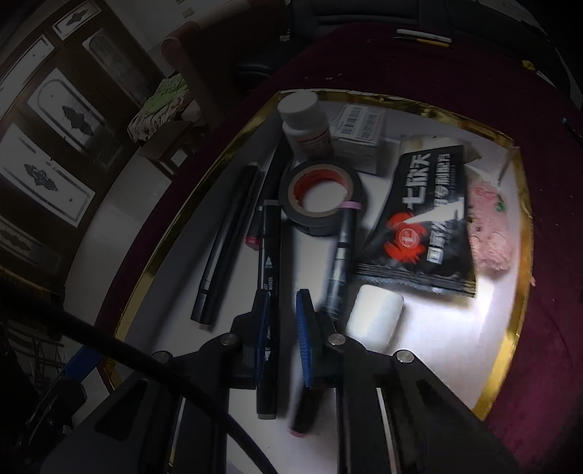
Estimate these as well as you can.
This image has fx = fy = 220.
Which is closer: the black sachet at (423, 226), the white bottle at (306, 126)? black sachet
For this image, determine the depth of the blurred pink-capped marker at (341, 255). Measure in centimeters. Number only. 13.2
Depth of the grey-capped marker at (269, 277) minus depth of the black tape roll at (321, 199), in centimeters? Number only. -2.4
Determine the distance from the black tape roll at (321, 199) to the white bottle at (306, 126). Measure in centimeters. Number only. 5.6
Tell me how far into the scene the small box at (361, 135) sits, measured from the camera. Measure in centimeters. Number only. 14.1
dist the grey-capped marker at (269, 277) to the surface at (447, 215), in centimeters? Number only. 11.6
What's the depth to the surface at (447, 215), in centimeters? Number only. 10.0
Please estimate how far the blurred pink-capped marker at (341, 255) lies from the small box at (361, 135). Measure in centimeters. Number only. 8.7
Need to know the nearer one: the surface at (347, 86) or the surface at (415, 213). surface at (415, 213)
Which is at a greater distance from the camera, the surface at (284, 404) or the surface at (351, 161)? surface at (351, 161)
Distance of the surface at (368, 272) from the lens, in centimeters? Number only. 12.4
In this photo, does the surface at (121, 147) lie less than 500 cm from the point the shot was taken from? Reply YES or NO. YES.
